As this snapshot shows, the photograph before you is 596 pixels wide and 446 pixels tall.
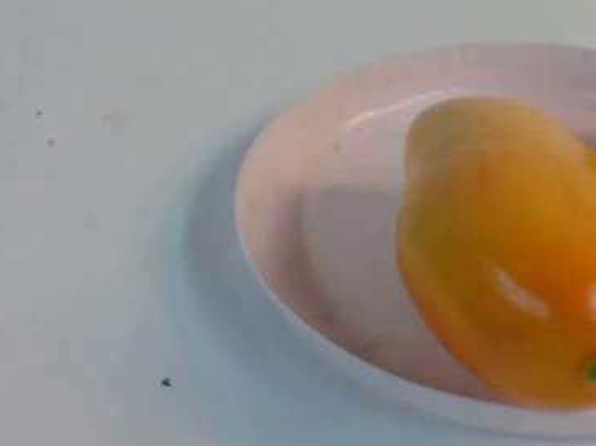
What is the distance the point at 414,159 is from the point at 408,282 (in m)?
0.04

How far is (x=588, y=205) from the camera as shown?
241 mm

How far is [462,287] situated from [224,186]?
0.444 ft

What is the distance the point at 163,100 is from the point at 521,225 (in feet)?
0.66

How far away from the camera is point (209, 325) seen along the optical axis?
0.30m

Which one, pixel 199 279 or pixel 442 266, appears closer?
pixel 442 266

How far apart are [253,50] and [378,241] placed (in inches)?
5.40

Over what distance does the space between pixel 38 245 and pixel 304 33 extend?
163mm

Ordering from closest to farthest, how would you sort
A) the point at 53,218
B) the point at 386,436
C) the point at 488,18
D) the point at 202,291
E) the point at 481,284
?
the point at 481,284, the point at 386,436, the point at 202,291, the point at 53,218, the point at 488,18

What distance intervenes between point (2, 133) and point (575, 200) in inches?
9.01

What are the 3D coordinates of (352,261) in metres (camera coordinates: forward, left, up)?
(0.315, -0.017, -0.012)

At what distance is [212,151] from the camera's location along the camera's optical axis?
1.211 ft

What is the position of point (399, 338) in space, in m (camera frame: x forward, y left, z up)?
(0.288, -0.030, -0.034)

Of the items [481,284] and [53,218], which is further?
[53,218]

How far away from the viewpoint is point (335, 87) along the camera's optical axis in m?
0.37

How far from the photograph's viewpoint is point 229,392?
27.7cm

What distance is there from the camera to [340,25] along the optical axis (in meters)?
0.44

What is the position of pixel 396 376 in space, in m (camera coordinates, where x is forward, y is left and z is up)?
(0.276, -0.028, -0.043)

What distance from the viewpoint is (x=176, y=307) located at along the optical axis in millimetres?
305

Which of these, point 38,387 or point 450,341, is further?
point 38,387

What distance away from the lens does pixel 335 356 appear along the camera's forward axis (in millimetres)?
271

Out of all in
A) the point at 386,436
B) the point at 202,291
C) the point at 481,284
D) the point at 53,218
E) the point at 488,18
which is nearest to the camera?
the point at 481,284

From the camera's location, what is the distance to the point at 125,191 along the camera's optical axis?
1.156ft
